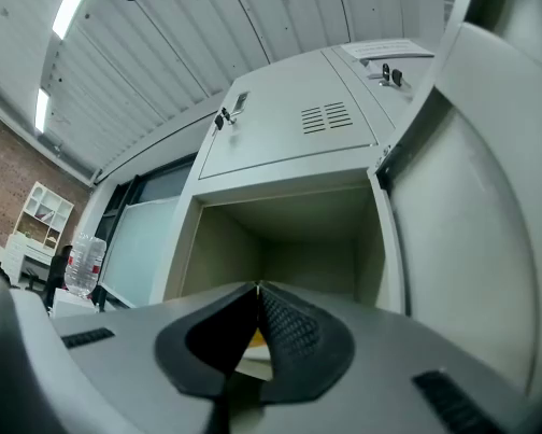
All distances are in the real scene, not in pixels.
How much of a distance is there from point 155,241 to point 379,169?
182.0 centimetres

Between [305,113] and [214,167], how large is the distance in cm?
16.7

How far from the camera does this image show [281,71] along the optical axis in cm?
33.0

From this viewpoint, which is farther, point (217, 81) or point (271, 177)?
point (217, 81)

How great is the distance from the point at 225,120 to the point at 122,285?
2.159 metres

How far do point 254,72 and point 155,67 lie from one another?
5.312 feet

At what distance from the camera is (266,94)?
11.59 inches

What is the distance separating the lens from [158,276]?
18.9 cm

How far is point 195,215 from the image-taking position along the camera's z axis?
0.236 m

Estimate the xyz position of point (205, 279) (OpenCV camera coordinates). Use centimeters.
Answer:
(-12.0, 11.9, 28.4)

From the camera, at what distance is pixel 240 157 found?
0.228 m

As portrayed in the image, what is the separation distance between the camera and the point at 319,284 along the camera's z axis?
1.604 feet

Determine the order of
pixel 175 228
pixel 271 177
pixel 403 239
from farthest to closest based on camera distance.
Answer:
pixel 175 228 → pixel 271 177 → pixel 403 239

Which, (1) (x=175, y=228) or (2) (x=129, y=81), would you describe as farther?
(2) (x=129, y=81)

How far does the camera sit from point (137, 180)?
222.4 centimetres

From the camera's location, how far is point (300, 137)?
202mm

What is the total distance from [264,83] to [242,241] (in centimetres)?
41.1

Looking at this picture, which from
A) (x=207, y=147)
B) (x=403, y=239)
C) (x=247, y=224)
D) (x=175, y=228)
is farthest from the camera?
(x=247, y=224)

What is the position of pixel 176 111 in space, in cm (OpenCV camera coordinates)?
(-111.8, -125.4, 152.4)

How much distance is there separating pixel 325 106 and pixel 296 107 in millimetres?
49

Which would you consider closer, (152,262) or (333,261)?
(333,261)

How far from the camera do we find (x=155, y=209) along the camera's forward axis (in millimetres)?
1650

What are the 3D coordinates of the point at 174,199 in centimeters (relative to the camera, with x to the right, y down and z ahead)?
(-102.5, -17.2, 155.7)
